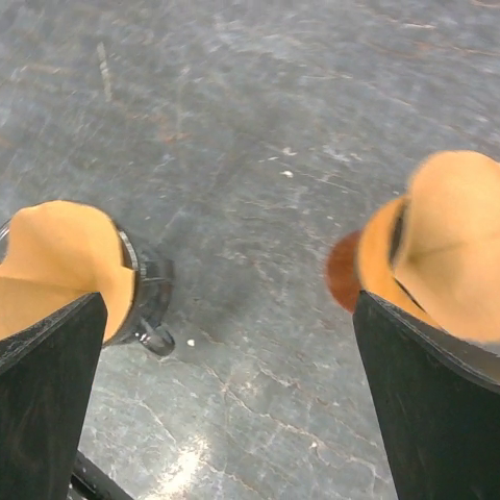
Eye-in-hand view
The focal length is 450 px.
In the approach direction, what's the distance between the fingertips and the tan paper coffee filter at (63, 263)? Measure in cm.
11.0

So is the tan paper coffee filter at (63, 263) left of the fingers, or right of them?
left

